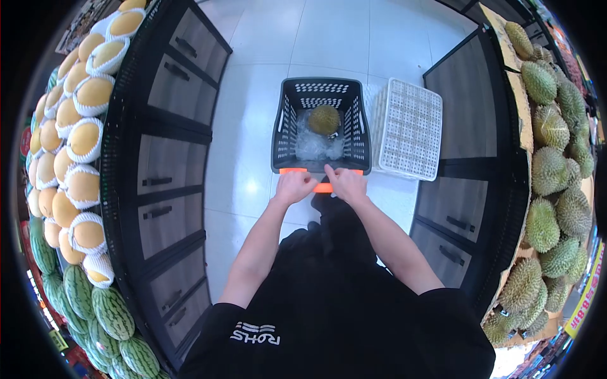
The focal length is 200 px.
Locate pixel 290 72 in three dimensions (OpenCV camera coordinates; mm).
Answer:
(-158, -873, 1202)

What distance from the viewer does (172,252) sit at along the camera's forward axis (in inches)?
37.24

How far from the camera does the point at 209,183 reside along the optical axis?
131.6 centimetres

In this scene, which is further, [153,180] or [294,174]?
[153,180]

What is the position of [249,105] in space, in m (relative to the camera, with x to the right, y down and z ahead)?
(-0.454, -0.637, 1.258)

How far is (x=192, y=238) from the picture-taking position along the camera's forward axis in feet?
3.74

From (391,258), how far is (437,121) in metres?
1.04

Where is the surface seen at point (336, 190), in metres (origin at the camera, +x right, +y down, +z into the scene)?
(0.059, -0.007, 0.481)

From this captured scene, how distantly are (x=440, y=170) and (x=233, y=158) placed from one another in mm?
1397

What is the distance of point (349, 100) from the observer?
95.2cm

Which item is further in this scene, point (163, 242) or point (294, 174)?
point (163, 242)

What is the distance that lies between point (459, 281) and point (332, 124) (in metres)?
1.07

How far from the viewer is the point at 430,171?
1.00 meters

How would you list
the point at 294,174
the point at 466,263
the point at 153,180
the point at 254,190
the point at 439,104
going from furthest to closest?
the point at 254,190 > the point at 439,104 > the point at 153,180 > the point at 466,263 > the point at 294,174

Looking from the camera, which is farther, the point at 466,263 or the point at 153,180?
the point at 153,180

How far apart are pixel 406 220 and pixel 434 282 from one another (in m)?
1.15

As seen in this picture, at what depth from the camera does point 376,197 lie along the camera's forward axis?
1.29 meters

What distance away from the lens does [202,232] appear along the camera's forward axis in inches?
51.04

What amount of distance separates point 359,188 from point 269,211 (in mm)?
223

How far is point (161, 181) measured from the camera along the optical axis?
83.1 centimetres

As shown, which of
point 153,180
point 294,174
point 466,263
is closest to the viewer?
point 294,174

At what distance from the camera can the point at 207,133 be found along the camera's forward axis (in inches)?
46.75

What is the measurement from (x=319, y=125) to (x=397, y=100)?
491 mm
